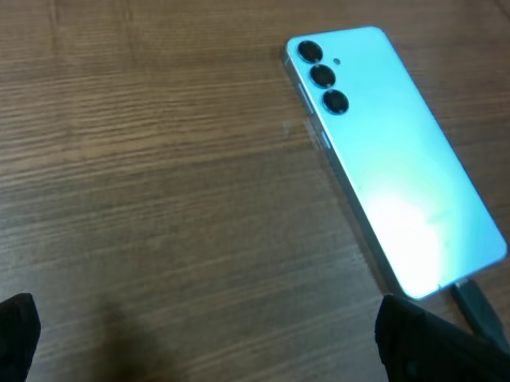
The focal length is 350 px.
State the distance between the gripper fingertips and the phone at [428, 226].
Approximately 13.1 cm.
